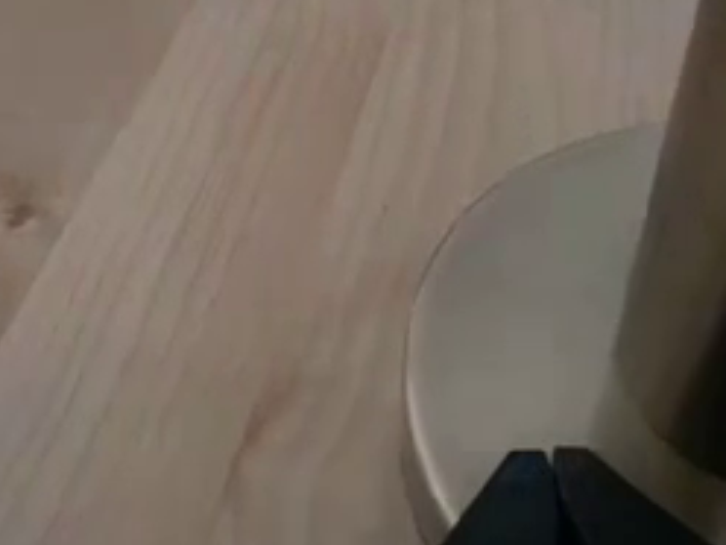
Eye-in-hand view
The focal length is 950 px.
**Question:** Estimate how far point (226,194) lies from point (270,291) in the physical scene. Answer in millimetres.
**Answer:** 24 millimetres or so.

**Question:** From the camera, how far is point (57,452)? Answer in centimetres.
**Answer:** I'd say 14.2 centimetres.

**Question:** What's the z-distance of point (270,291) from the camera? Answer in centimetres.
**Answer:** I'd say 15.8 centimetres.

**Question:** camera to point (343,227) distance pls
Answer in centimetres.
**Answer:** Maybe 16.6 centimetres.

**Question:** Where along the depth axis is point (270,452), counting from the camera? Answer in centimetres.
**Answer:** Point (270,452) sits about 13.9 centimetres away.

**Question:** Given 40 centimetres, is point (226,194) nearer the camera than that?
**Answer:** Yes.

